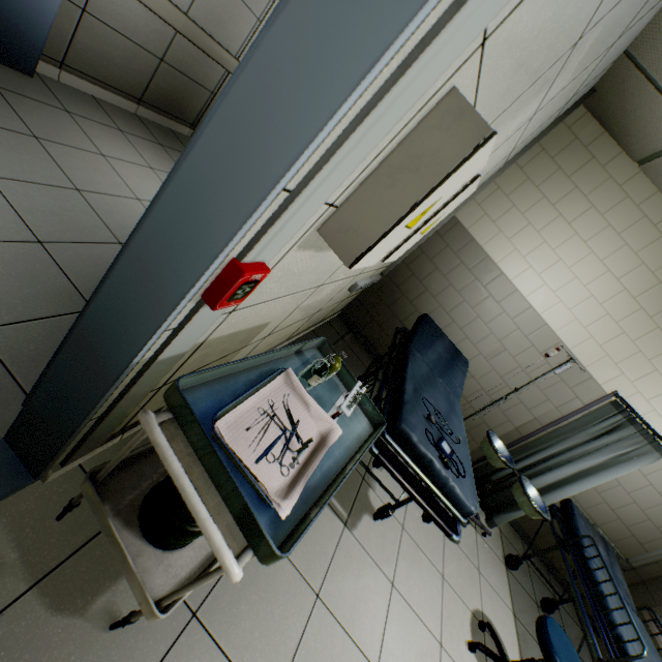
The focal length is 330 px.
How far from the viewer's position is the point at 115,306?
34.8 inches

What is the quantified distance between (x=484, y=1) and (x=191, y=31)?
13.8 feet

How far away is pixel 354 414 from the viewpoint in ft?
5.12

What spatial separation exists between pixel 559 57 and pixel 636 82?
6.37ft

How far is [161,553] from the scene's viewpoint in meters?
1.18

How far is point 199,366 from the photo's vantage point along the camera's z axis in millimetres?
1493

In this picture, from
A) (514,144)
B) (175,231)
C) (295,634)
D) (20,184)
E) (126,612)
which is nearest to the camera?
(175,231)

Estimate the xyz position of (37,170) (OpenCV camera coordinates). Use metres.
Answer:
(-1.95, -1.07, 2.21)

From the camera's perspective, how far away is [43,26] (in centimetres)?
253

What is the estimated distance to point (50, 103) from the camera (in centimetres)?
275

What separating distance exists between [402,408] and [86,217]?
8.07ft

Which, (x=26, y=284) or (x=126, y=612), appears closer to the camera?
(x=126, y=612)

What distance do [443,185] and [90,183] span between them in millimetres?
2756

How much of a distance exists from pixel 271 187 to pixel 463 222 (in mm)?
3590

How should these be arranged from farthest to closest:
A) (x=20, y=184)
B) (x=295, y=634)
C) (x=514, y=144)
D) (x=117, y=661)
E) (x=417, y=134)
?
(x=514, y=144), (x=20, y=184), (x=295, y=634), (x=117, y=661), (x=417, y=134)

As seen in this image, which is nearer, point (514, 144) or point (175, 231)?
point (175, 231)

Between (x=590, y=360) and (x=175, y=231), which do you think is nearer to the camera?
(x=175, y=231)

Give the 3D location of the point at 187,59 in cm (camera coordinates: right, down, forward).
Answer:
(-160, -304, 371)

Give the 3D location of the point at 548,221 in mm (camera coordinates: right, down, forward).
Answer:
(2277, -1141, 3461)

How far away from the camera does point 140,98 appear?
12.2 feet

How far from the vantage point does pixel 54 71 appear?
2975mm

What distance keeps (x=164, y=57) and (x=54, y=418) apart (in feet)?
13.5

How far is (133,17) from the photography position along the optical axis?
305 cm
